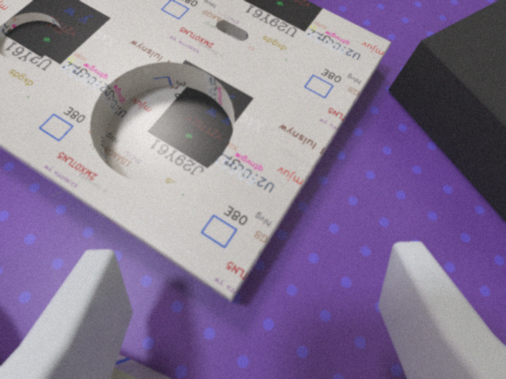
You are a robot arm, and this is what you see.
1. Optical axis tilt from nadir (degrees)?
21°
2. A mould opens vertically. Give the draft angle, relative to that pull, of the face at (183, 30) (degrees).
90°
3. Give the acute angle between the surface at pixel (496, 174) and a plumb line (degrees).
0°
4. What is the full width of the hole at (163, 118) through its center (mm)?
47 millimetres
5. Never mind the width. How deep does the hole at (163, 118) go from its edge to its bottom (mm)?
13 millimetres
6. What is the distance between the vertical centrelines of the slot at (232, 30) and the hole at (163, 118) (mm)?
45 millimetres
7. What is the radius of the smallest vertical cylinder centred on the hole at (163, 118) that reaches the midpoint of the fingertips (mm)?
61 millimetres
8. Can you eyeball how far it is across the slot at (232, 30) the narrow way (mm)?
5 millimetres
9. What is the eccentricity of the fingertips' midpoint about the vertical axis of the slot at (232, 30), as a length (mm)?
93 millimetres
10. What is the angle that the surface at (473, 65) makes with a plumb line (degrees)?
90°
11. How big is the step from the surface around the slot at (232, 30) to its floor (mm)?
6 millimetres
